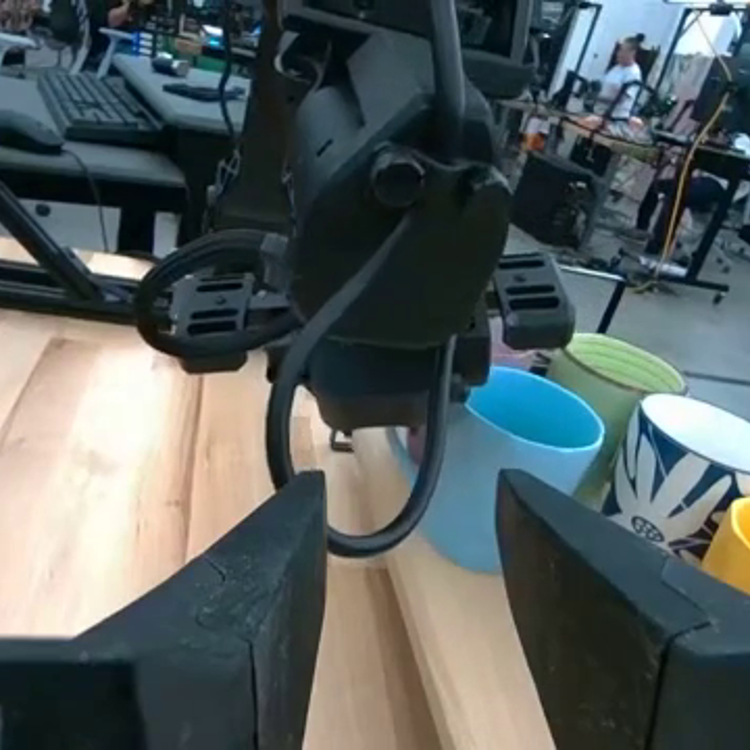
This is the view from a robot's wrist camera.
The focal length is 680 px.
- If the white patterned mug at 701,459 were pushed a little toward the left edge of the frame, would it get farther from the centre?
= no
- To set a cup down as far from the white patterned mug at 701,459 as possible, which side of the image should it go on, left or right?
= left
